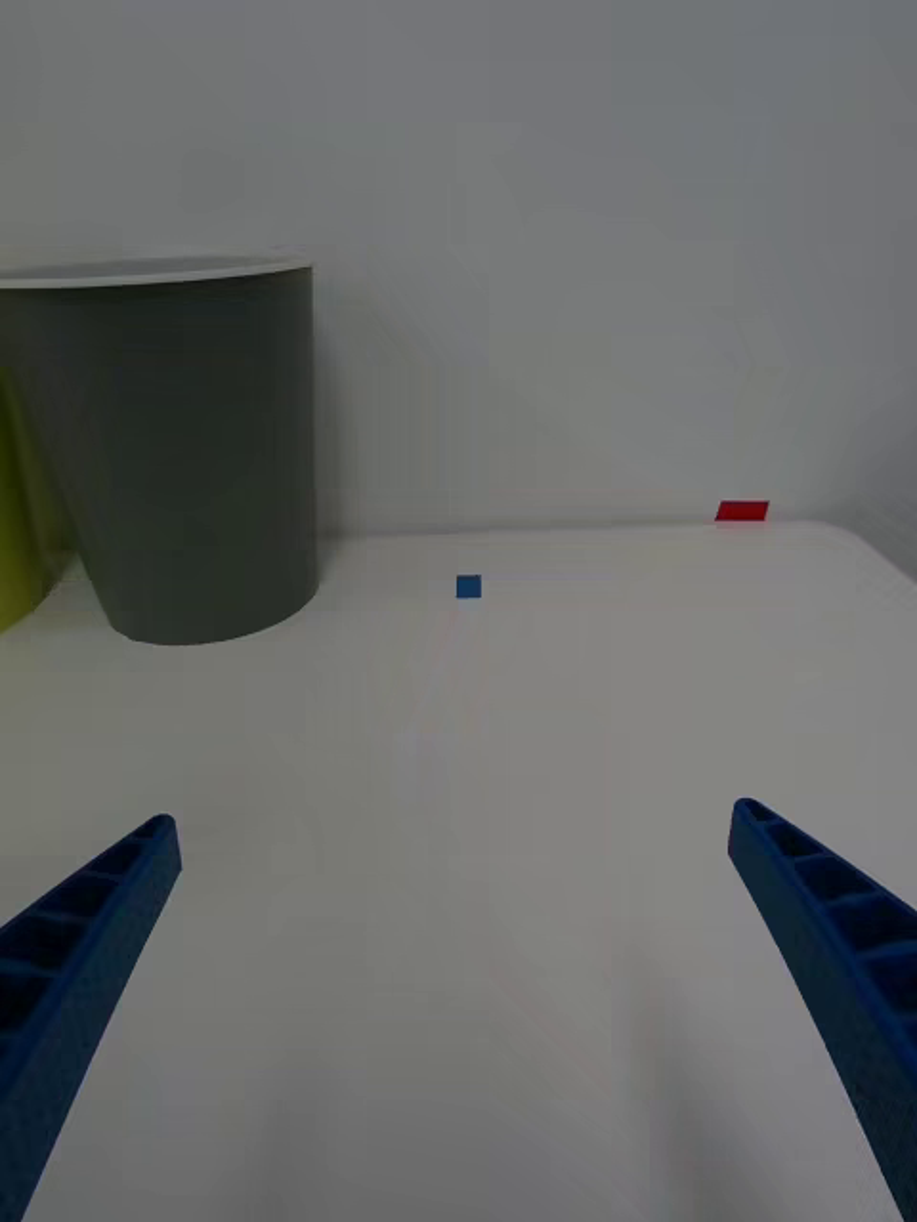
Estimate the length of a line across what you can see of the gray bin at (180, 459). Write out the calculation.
True size ≈ 27.6 cm
Opposite edges: (155, 263), (163, 645)
Size in pixels = √((163 - 155)² + (645 - 263)²) = 382 px
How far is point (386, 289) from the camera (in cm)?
56.6
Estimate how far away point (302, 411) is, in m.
0.490
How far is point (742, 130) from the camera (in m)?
0.523
